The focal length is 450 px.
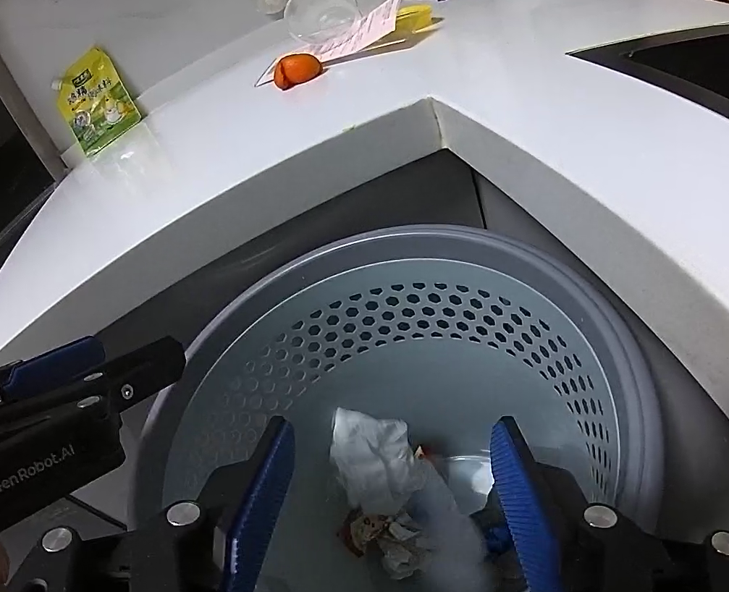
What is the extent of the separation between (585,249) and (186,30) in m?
0.762

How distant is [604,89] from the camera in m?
0.184

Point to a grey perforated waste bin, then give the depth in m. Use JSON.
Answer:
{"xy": [535, 297], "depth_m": 0.219}

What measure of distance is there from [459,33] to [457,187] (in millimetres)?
161

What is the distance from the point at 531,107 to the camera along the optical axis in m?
0.189

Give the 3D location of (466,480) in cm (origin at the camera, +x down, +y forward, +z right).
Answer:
(17.4, 38.8, 9.6)

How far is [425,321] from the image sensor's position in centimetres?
30.4

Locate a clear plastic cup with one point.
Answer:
(321, 11)

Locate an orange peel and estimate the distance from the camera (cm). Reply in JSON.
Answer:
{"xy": [297, 70], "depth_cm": 35.5}

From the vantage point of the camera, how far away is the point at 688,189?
0.118 meters

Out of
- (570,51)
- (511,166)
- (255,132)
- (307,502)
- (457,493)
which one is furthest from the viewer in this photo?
(457,493)

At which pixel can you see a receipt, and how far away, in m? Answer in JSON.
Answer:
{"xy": [365, 29], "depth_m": 0.357}

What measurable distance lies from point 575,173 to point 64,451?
182 millimetres

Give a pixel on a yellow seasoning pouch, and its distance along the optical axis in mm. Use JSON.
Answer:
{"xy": [100, 101], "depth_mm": 630}

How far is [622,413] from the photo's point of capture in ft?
0.482

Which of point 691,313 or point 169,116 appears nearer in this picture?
point 691,313

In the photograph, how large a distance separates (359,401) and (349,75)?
265mm

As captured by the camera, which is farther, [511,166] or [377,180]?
[377,180]

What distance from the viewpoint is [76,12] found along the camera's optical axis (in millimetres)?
533

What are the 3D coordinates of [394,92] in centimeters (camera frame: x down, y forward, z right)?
(-12.9, 26.0, 1.7)

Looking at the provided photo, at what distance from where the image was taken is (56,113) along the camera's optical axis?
24.66 inches

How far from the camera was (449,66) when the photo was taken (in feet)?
0.877

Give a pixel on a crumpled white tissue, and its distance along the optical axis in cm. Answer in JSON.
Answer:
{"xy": [376, 459], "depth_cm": 37.3}
